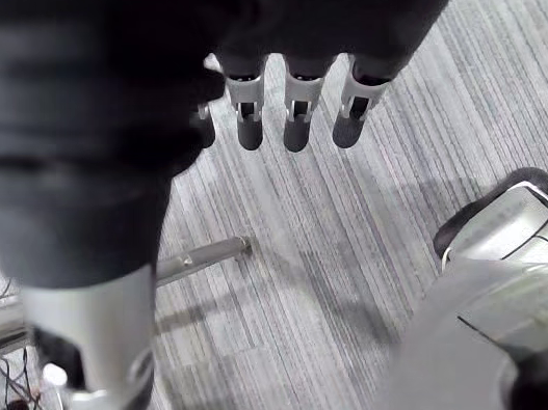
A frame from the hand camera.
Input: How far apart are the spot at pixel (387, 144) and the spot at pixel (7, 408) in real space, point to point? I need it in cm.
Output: 107.7 cm
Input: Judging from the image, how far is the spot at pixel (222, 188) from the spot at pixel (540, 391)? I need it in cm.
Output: 55.1 cm
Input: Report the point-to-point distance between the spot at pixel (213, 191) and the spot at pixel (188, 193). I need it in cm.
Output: 5.6 cm
